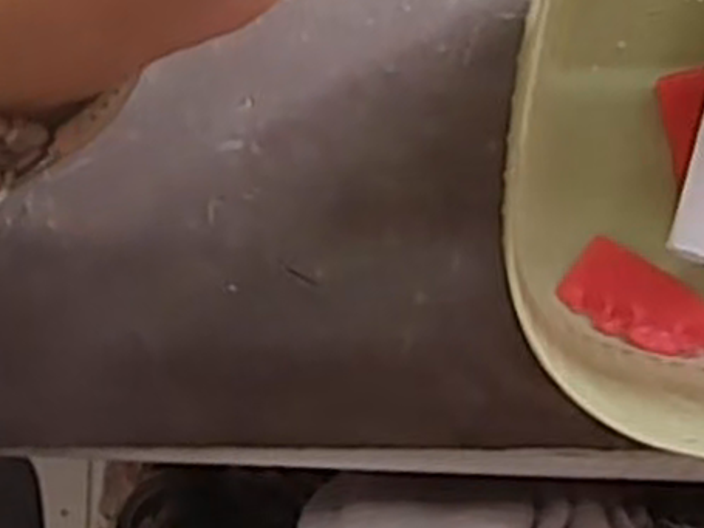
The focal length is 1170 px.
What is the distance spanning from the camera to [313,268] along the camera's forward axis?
0.279 m

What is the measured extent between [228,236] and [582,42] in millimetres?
95

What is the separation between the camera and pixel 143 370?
0.281 meters

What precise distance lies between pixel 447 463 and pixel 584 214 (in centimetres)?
6.8

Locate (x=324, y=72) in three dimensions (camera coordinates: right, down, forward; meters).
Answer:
(-0.007, -0.045, 0.276)

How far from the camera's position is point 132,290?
0.281 meters

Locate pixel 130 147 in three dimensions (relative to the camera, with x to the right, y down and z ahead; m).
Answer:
(-0.053, -0.028, 0.280)

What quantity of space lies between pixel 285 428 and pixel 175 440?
0.086ft

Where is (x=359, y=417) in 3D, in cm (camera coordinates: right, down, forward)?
(0.2, 3.6, 28.0)

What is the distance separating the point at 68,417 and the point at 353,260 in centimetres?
7.8

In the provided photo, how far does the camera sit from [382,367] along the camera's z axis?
278mm

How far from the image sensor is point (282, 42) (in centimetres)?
27.6

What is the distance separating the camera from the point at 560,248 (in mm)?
270

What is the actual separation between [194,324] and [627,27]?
0.123m

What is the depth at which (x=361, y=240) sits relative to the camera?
278 mm

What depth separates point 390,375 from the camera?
27.8cm

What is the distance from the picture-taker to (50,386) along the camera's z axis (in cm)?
28.3

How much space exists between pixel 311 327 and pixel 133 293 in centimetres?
4.3

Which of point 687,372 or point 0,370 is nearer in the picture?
point 687,372
